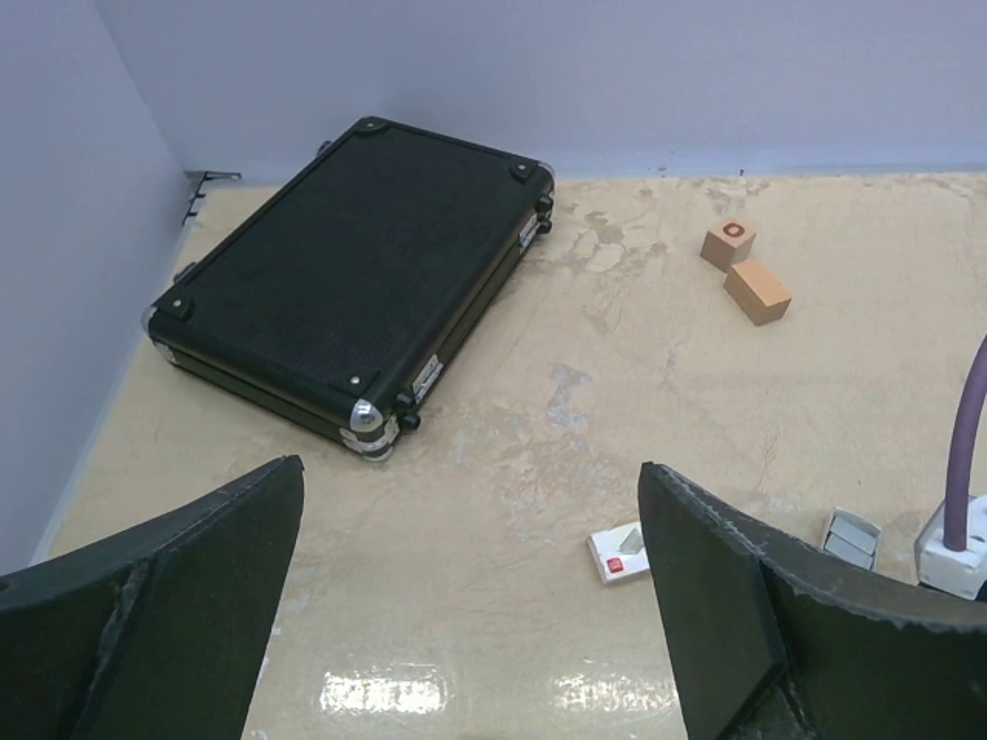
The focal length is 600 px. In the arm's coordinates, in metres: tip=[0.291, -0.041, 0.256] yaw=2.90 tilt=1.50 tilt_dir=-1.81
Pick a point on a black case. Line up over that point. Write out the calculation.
Black case: at (330, 309)
Spot straight below the gripper: (501, 679)
Error right in the image ≈ -0.117 m
Error up in the image ≈ 0.229 m
Image right, in the arm's axes = (cos(yaw), sin(yaw)) = (cos(2.90), sin(2.90)) = (-0.971, 0.239)
Image up, in the arm's axes = (-sin(yaw), cos(yaw)) = (-0.239, -0.971)
Move = error right × image right + error up × image up = -0.117 × (-0.971, 0.239) + 0.229 × (-0.239, -0.971) = (0.059, -0.250) m
Target = tip + move = (0.291, -0.041) + (0.059, -0.250) = (0.350, -0.291) m
Distance to move = √(0.059² + (-0.250)²) = 0.257 m
Lined up before the move (within 0.02 m)? 0.257 ≥ 0.02, so no
